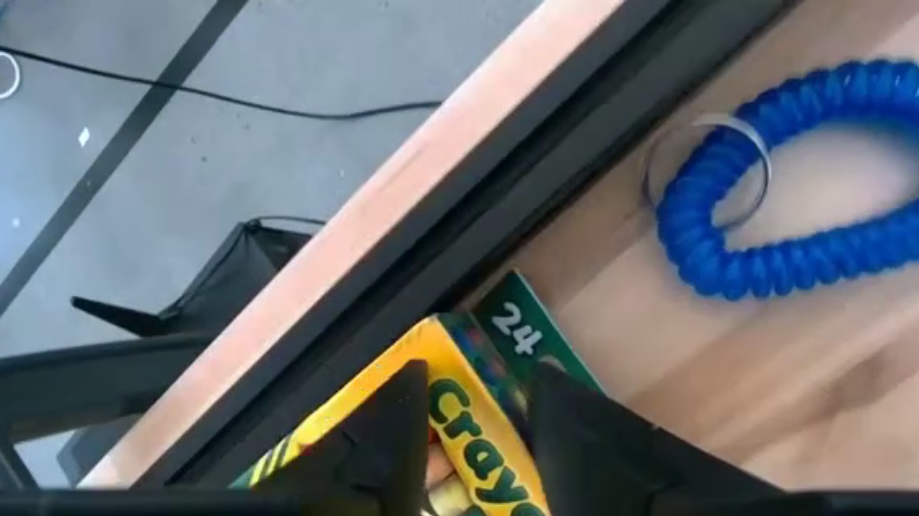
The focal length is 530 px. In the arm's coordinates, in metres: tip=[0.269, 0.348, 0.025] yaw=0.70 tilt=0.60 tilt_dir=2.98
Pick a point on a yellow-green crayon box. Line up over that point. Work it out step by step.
Yellow-green crayon box: pixel (483, 476)
Going straight down, the gripper lands at: (481, 389)
Offset right in the picture ≈ 0.000 m
Offset up in the picture ≈ -0.017 m
Picture right, in the arm's axes = (cos(yaw), sin(yaw)) = (cos(0.70), sin(0.70)) = (0.765, 0.644)
Picture up, in the arm's axes = (-sin(yaw), cos(yaw)) = (-0.644, 0.765)
Move = offset right × picture right + offset up × picture up = 0.000 × (0.765, 0.644) + (-0.017) × (-0.644, 0.765) = (0.011, -0.013) m
New position = tip + move = (0.269, 0.348) + (0.011, -0.013) = (0.280, 0.335) m
Length of the move = √(0.011² + (-0.013)²) = 0.017 m
Already lined up (within 0.02 m)? 0.017 < 0.02, so yes
